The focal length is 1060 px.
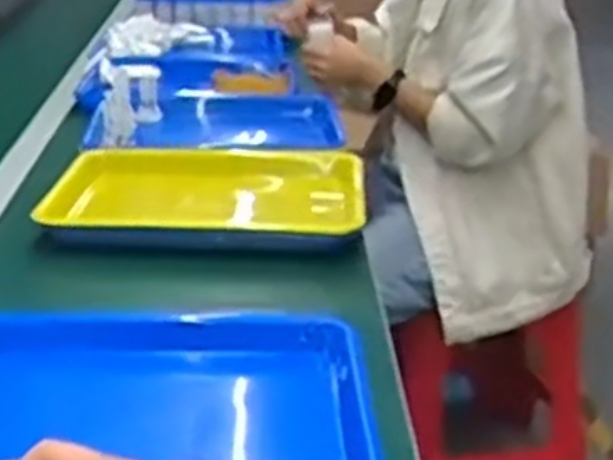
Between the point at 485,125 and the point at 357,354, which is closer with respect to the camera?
the point at 357,354

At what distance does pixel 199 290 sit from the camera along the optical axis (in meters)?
1.070

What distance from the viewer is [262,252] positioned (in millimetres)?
1071

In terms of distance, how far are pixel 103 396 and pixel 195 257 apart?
221mm

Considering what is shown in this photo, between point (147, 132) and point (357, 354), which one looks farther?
point (147, 132)

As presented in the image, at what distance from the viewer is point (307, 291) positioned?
3.466 feet

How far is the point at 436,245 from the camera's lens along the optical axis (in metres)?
1.759

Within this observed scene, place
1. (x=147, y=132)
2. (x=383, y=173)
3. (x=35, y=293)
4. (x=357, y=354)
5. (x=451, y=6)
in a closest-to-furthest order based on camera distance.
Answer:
(x=357, y=354) → (x=35, y=293) → (x=147, y=132) → (x=451, y=6) → (x=383, y=173)

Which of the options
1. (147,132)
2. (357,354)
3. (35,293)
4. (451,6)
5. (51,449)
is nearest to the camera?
(51,449)

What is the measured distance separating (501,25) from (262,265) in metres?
0.744

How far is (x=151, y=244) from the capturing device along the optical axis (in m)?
1.068

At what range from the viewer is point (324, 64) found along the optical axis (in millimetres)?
1684

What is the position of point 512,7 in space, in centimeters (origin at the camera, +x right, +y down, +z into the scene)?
(31.0, -33.5, 161.3)

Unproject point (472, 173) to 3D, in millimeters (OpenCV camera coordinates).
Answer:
(270, -92, 1754)

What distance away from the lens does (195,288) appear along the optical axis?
107.1 centimetres

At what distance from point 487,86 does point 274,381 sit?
91.0 centimetres

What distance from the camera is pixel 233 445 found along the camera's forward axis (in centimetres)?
89.9

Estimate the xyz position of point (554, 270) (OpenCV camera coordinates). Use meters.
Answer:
(0.400, 0.066, 1.761)

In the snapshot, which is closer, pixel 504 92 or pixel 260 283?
pixel 260 283

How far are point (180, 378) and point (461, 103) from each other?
0.924 m

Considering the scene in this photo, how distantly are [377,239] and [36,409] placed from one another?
3.014ft

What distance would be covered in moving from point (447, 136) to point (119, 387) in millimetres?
962

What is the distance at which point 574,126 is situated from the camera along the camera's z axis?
5.780 ft
